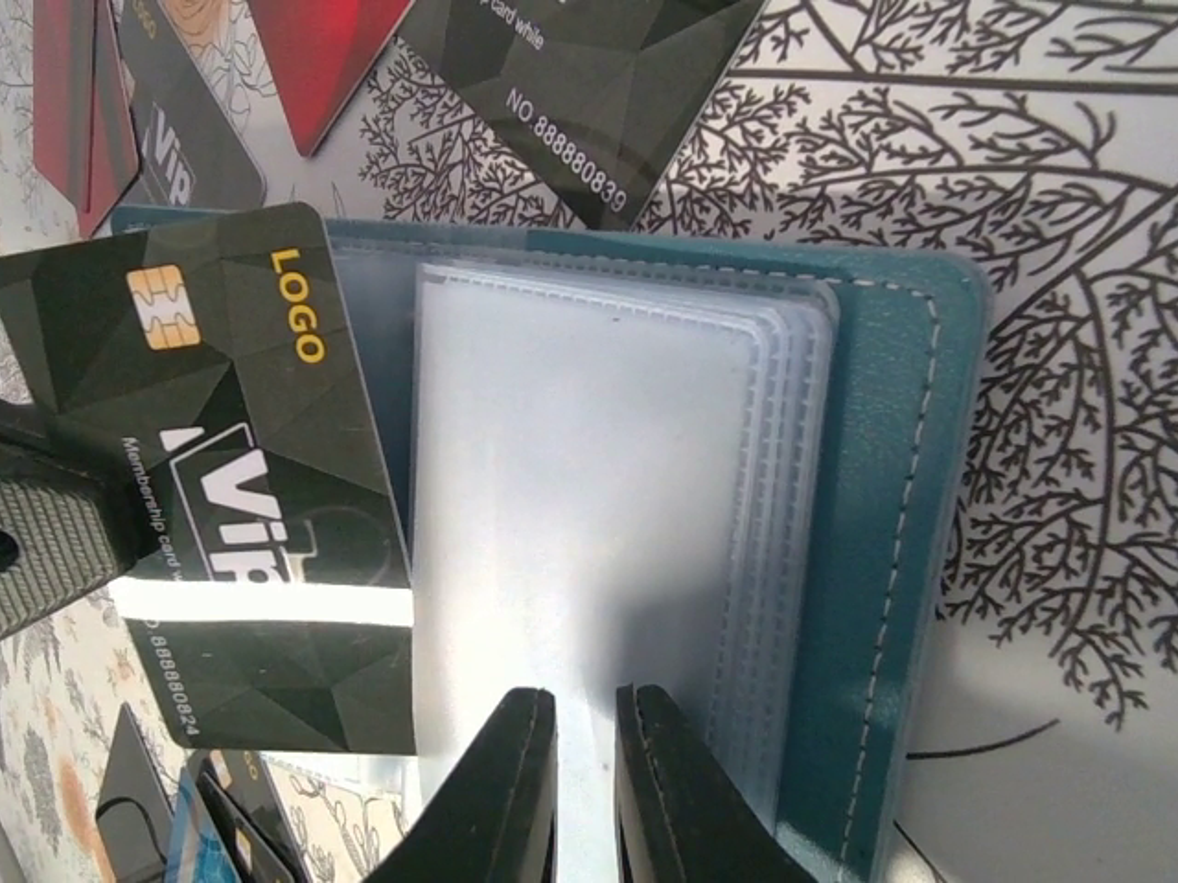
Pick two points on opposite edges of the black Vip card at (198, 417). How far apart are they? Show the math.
Actual size ≈ 8.4 cm
Edges: (149, 230), (286, 749)
Size in the image = sqrt((286 - 149)^2 + (749 - 230)^2) = 537 px
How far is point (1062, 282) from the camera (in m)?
0.07
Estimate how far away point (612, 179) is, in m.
0.10
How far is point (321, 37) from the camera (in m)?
0.14
